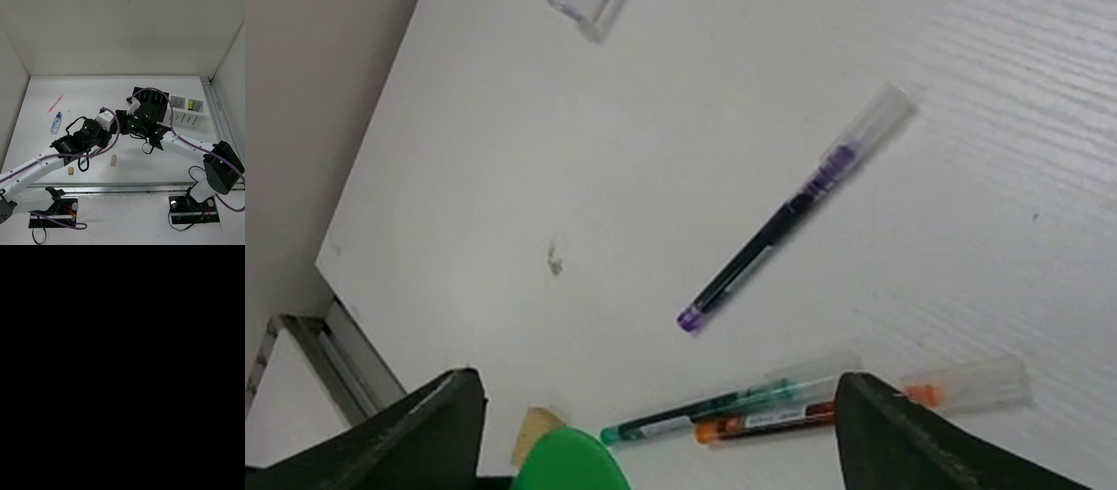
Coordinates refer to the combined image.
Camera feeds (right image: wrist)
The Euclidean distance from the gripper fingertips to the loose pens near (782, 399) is 7.3 inches.
